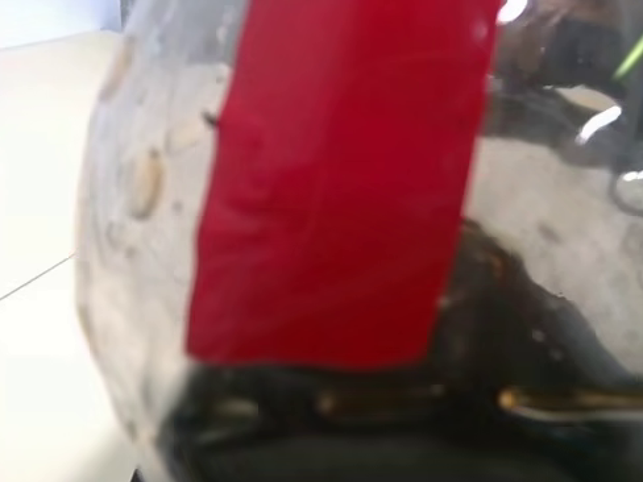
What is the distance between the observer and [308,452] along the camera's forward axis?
0.250ft

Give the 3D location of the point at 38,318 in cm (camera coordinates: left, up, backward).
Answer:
(15.7, -4.3, -29.2)

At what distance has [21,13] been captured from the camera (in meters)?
0.70

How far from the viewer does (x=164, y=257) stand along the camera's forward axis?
22.0cm

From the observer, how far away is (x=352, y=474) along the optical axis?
0.248 ft

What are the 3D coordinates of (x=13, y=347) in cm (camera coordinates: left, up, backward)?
(16.0, -5.5, -27.4)

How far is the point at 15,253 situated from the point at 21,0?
1.704 ft

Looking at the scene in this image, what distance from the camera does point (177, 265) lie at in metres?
0.21

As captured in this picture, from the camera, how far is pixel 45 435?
0.772 feet

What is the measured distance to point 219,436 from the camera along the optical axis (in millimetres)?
78

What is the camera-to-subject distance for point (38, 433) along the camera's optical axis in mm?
236

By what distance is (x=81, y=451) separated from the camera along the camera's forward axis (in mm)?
231

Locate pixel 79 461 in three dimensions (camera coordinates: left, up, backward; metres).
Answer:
(0.104, -0.095, -0.227)
